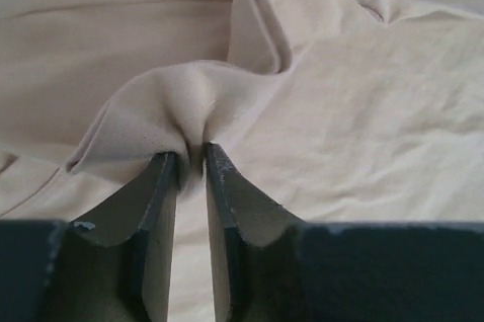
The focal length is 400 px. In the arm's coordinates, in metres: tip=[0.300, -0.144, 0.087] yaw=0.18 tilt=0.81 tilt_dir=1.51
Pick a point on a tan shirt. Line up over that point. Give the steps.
Tan shirt: pixel (192, 111)
Going straight down, the gripper lands at: (190, 152)
Error right in the picture ≈ 0.000 m
Error up in the picture ≈ 0.016 m
Picture right, in the arm's axes = (cos(yaw), sin(yaw)) = (cos(0.18), sin(0.18)) = (0.984, 0.179)
Picture up, in the arm's axes = (-sin(yaw), cos(yaw)) = (-0.179, 0.984)
Move = error right × picture right + error up × picture up = 0.000 × (0.984, 0.179) + 0.016 × (-0.179, 0.984) = (-0.003, 0.016) m
Goal = tip + move = (0.300, -0.144) + (-0.003, 0.016) = (0.297, -0.128) m
Distance to move = √((-0.003)² + 0.016²) = 0.016 m
Lined up already (within 0.02 m)? 0.016 < 0.02, so yes
